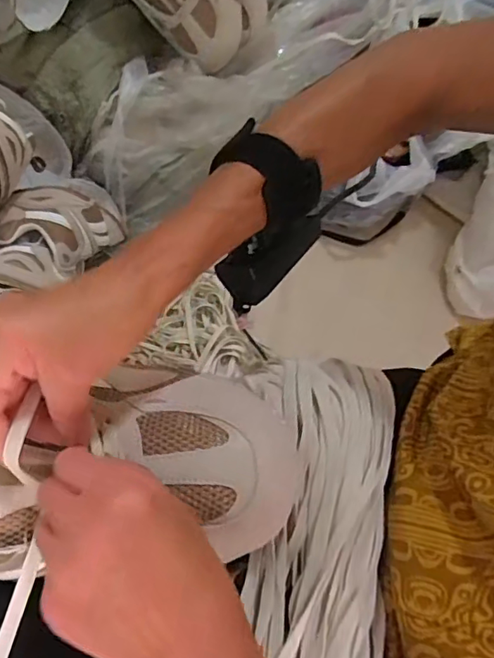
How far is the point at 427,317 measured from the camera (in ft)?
2.947

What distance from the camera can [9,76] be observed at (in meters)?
0.657

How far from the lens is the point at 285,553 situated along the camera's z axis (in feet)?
1.040

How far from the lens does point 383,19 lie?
75.7 centimetres

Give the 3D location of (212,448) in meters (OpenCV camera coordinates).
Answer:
(-0.024, 0.063, 0.276)

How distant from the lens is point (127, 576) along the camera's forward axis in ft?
0.625

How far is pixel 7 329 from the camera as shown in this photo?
0.203 meters

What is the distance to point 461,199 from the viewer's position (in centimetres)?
89.5

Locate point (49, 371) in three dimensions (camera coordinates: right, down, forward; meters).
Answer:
(-0.092, 0.019, 0.212)

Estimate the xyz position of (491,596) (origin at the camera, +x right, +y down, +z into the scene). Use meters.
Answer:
(0.107, 0.126, 0.281)

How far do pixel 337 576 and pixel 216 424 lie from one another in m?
0.106

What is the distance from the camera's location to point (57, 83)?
25.97 inches

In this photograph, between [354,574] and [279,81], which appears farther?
[279,81]

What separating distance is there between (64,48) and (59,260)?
1.006 feet

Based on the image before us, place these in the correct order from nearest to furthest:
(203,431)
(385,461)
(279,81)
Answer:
(203,431), (385,461), (279,81)

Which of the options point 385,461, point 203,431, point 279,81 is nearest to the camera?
point 203,431

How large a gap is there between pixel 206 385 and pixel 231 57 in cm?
57.9

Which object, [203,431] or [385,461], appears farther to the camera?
[385,461]

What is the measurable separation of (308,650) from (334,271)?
0.643 m

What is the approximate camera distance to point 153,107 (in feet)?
2.203

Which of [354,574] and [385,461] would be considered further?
[385,461]

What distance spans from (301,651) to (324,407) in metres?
0.135

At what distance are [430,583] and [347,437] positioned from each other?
8.2cm
